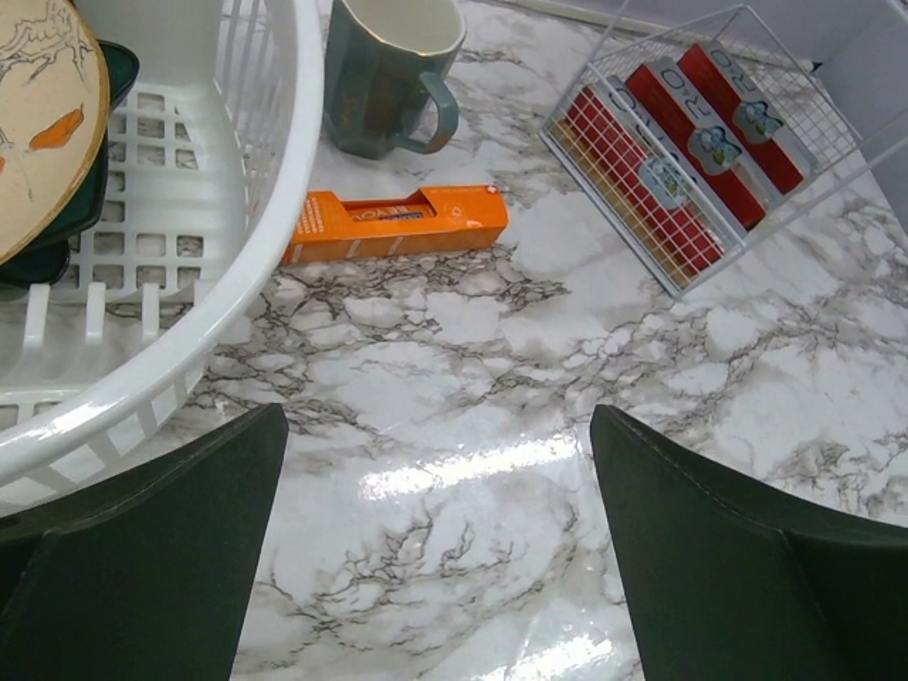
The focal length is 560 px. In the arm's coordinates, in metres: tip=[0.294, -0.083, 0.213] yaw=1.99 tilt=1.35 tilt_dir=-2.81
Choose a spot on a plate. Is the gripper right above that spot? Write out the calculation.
Plate: pixel (54, 91)
Where the gripper would land: (320, 523)
Error right in the image ≈ -0.162 m
Error up in the image ≈ 0.184 m
Image right, in the arm's axes = (cos(yaw), sin(yaw)) = (cos(1.99), sin(1.99)) = (-0.407, 0.913)
Image up, in the arm's axes = (-sin(yaw), cos(yaw)) = (-0.913, -0.407)
Move = error right · image right + error up · image up = -0.162 · (-0.407, 0.913) + 0.184 · (-0.913, -0.407) = (-0.102, -0.223) m
New position = tip + move = (0.294, -0.083) + (-0.102, -0.223) = (0.192, -0.306) m
Distance to move = √((-0.102)² + (-0.223)²) = 0.245 m
Lined up (within 0.02 m)? 0.245 ≥ 0.02, so no
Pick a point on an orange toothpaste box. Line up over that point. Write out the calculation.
Orange toothpaste box: pixel (443, 219)
Where the gripper would land: (320, 523)
Error right in the image ≈ 0.057 m
Error up in the image ≈ 0.201 m
Image right, in the arm's axes = (cos(yaw), sin(yaw)) = (cos(1.99), sin(1.99)) = (-0.407, 0.913)
Image up, in the arm's axes = (-sin(yaw), cos(yaw)) = (-0.913, -0.407)
Move = error right · image right + error up · image up = 0.057 · (-0.407, 0.913) + 0.201 · (-0.913, -0.407) = (-0.207, -0.030) m
New position = tip + move = (0.294, -0.083) + (-0.207, -0.030) = (0.087, -0.113) m
Distance to move = √((-0.207)² + (-0.030)²) = 0.209 m
Lined up to begin with (within 0.02 m)? 0.209 ≥ 0.02, so no
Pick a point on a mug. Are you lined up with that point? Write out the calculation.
Mug: pixel (392, 48)
Where the gripper would land: (320, 523)
Error right in the image ≈ -0.004 m
Error up in the image ≈ 0.251 m
Image right, in the arm's axes = (cos(yaw), sin(yaw)) = (cos(1.99), sin(1.99)) = (-0.407, 0.913)
Image up, in the arm's axes = (-sin(yaw), cos(yaw)) = (-0.913, -0.407)
Move = error right · image right + error up · image up = -0.004 · (-0.407, 0.913) + 0.251 · (-0.913, -0.407) = (-0.228, -0.106) m
New position = tip + move = (0.294, -0.083) + (-0.228, -0.106) = (0.066, -0.189) m
Distance to move = √((-0.228)² + (-0.106)²) = 0.251 m
Lined up (within 0.02 m)? 0.251 ≥ 0.02, so no
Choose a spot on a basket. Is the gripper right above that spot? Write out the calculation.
Basket: pixel (685, 244)
Where the gripper would land: (320, 523)
Error right in the image ≈ 0.272 m
Error up in the image ≈ 0.234 m
Image right, in the arm's axes = (cos(yaw), sin(yaw)) = (cos(1.99), sin(1.99)) = (-0.407, 0.913)
Image up, in the arm's axes = (-sin(yaw), cos(yaw)) = (-0.913, -0.407)
Move = error right · image right + error up · image up = 0.272 · (-0.407, 0.913) + 0.234 · (-0.913, -0.407) = (-0.324, 0.153) m
New position = tip + move = (0.294, -0.083) + (-0.324, 0.153) = (-0.030, 0.070) m
Distance to move = √((-0.324)² + 0.153²) = 0.358 m
Lined up (within 0.02 m)? 0.358 ≥ 0.02, so no
